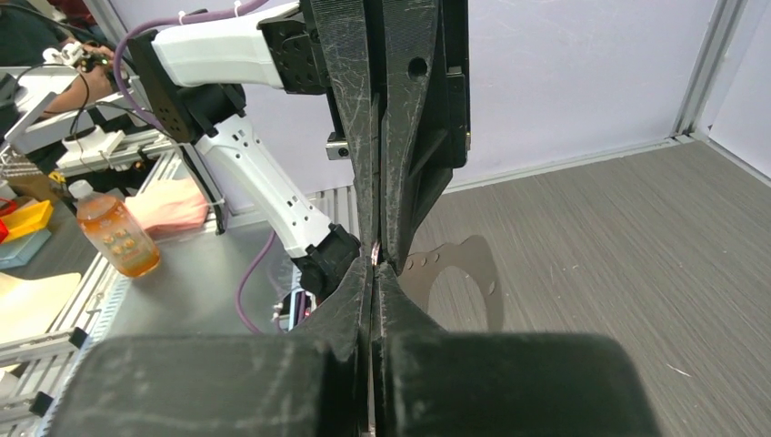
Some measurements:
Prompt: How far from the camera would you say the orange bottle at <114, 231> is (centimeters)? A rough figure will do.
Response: 70 centimeters

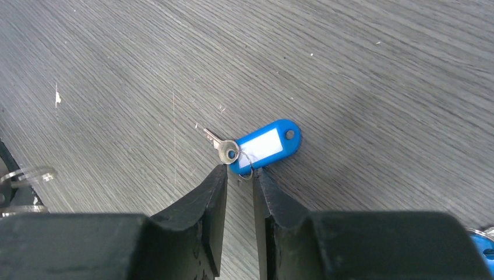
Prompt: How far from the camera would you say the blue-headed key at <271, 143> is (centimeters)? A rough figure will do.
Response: 14 centimeters

